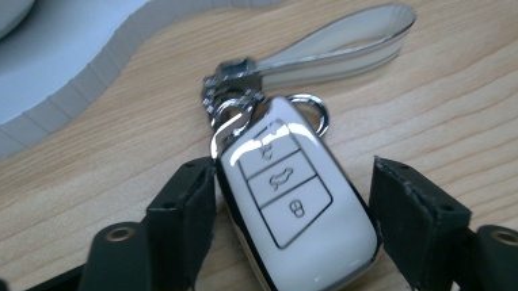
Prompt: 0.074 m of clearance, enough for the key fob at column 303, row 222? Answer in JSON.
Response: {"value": true}

